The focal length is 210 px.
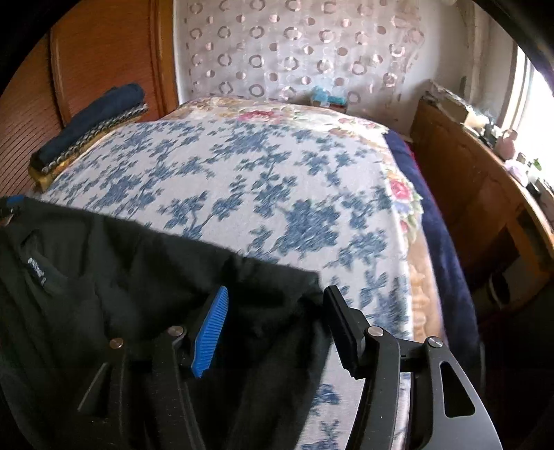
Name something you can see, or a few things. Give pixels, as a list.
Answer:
- blue floral bed sheet [242, 172]
- black garment [103, 277]
- wooden cabinet [467, 193]

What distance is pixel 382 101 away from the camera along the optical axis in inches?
61.77

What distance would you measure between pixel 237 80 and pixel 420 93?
5.760 ft

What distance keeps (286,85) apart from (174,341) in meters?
2.162

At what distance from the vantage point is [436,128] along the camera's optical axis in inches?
49.31

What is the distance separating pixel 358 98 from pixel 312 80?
44.8 centimetres

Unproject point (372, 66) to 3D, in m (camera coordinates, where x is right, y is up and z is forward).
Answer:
(0.796, 1.489, 1.344)

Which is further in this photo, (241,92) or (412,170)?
(241,92)

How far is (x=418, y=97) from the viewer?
4.628 feet

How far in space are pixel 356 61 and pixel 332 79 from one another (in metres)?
0.298

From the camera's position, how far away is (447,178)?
3.795ft

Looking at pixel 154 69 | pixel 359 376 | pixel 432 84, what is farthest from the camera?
pixel 432 84

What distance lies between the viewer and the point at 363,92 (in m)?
1.564

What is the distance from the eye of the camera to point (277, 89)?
1.721 meters

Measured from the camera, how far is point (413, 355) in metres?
0.065

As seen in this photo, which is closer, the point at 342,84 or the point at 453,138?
the point at 453,138

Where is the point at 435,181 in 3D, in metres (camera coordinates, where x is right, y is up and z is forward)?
(1.150, 0.412, 1.292)

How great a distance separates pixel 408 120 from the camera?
1611 millimetres
